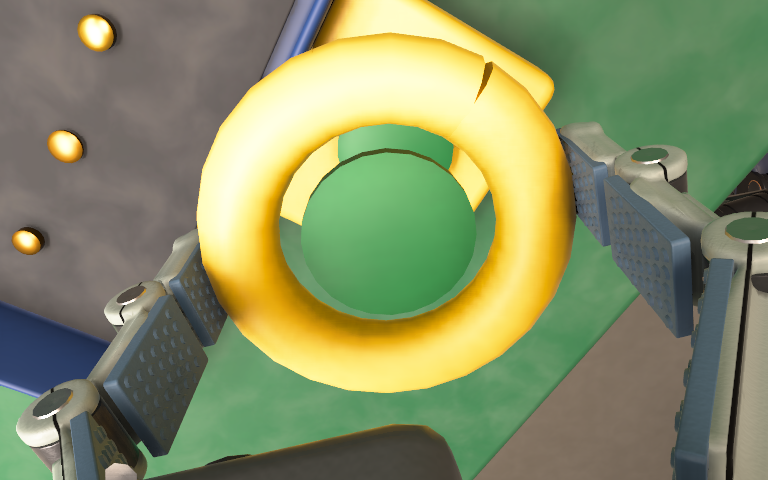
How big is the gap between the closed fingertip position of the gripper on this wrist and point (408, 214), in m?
0.015

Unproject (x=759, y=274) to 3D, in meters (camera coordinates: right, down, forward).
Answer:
(0.064, 0.006, 0.095)

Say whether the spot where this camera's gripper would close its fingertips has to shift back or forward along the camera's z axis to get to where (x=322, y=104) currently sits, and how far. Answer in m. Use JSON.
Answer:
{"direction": "back", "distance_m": 0.031}

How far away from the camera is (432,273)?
6.55 inches

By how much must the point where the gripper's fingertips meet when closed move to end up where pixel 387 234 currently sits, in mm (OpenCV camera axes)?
(0, 2, -12)

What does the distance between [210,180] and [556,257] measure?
0.101m

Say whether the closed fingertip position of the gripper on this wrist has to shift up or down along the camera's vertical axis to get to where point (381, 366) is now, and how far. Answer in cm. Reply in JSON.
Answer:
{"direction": "down", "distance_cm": 4.4}

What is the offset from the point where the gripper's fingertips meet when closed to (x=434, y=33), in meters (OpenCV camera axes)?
(0.027, -0.112, 0.139)

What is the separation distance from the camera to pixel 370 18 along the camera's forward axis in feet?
1.008

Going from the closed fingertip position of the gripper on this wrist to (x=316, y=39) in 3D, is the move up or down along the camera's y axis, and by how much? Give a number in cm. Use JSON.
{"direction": "up", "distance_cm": 11.1}

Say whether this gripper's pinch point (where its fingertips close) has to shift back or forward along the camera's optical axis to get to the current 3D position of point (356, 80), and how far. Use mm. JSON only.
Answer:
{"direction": "back", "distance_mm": 32}

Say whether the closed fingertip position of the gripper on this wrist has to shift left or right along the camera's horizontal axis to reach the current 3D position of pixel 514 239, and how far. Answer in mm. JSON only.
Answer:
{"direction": "right", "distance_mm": 37}

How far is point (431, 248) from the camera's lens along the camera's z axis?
0.163 metres

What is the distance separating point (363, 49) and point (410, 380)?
0.330 feet

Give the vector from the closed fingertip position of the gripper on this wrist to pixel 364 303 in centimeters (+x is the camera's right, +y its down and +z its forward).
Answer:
(-0.7, 2.3, -0.1)

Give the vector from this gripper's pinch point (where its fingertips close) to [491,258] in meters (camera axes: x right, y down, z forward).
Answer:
(0.032, 0.010, 0.000)

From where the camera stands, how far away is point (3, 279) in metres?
0.425

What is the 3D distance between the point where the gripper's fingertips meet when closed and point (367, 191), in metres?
0.020

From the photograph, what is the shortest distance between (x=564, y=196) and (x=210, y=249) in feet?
0.331

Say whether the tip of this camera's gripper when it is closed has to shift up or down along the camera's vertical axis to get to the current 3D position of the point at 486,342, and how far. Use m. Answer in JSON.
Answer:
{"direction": "down", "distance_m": 0.036}
